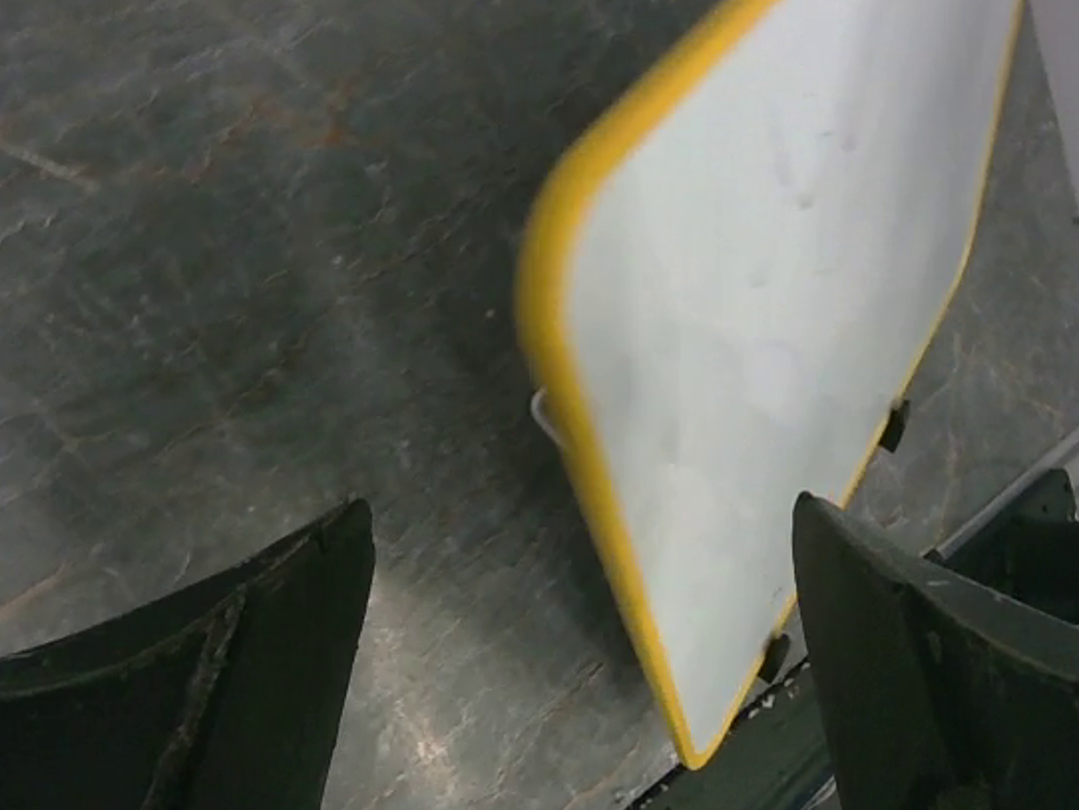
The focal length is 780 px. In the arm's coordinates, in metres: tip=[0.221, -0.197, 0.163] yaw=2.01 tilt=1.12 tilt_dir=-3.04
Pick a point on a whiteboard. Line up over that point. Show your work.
Whiteboard: pixel (745, 255)
Spot straight below the gripper: (337, 527)
Gap right in the picture ≈ 0.049 m
Gap up in the picture ≈ 0.063 m
Picture right, in the arm's axes = (cos(yaw), sin(yaw)) = (cos(2.01), sin(2.01)) = (-0.425, 0.905)
Picture up, in the arm's axes = (-sin(yaw), cos(yaw)) = (-0.905, -0.425)
Move = gap right × picture right + gap up × picture up = 0.049 × (-0.425, 0.905) + 0.063 × (-0.905, -0.425) = (-0.078, 0.018) m
Target = tip + move = (0.221, -0.197) + (-0.078, 0.018) = (0.143, -0.179) m
Length of the move = √((-0.078)² + 0.018²) = 0.080 m
Lined up before the move (within 0.02 m)? 0.080 ≥ 0.02, so no
